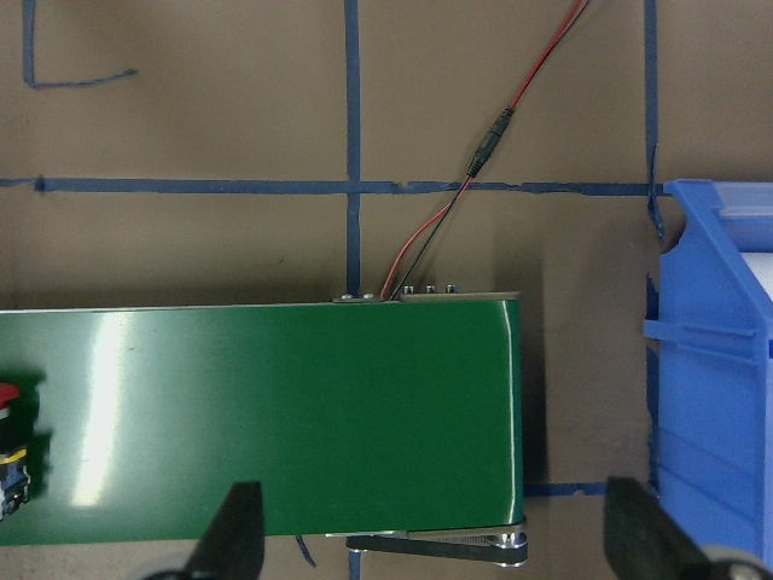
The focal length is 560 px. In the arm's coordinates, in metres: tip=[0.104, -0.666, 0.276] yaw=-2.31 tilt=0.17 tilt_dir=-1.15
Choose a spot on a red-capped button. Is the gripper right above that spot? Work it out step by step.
Red-capped button: pixel (9, 392)
Going straight down, the gripper lands at: (390, 396)
Gap right in the image: about -0.237 m
Gap up in the image: about 0.010 m
Image right, in the arm's axes = (cos(yaw), sin(yaw)) = (cos(-2.31), sin(-2.31)) = (-0.674, -0.739)
Image up, in the arm's axes = (-sin(yaw), cos(yaw)) = (0.739, -0.674)
Move = gap right * image right + gap up * image up = -0.237 * (-0.674, -0.739) + 0.010 * (0.739, -0.674) = (0.167, 0.168) m
New position = tip + move = (0.104, -0.666) + (0.167, 0.168) = (0.271, -0.498) m
Length of the move = sqrt(0.167^2 + 0.168^2) = 0.237 m
Lined up (within 0.02 m)? 0.237 >= 0.02, so no
